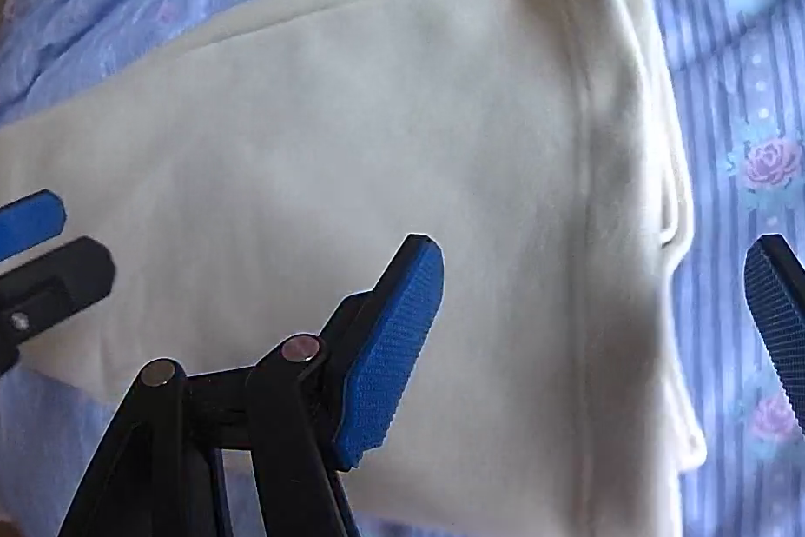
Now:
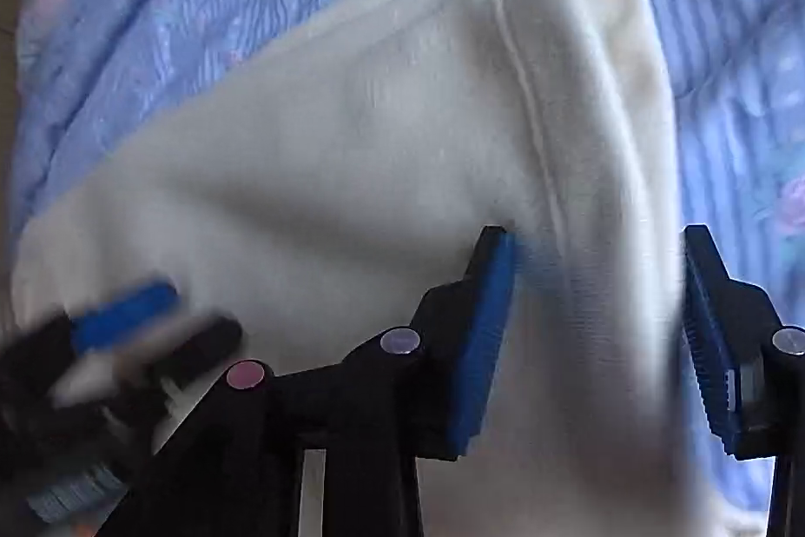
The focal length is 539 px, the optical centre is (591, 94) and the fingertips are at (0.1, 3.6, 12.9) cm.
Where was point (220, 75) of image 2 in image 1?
[250, 11]
